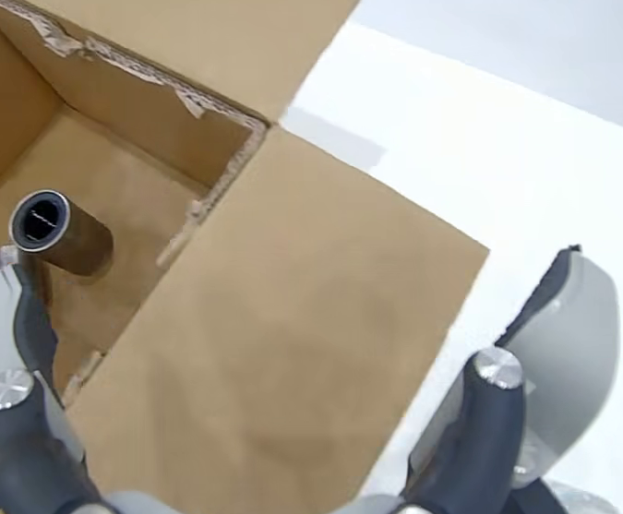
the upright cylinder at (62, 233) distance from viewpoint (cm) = 30.6
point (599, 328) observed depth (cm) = 8.5
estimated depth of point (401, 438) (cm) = 31.8
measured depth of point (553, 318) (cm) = 8.5
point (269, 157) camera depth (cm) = 21.5
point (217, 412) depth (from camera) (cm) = 18.4
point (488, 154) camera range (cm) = 37.8
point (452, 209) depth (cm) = 36.6
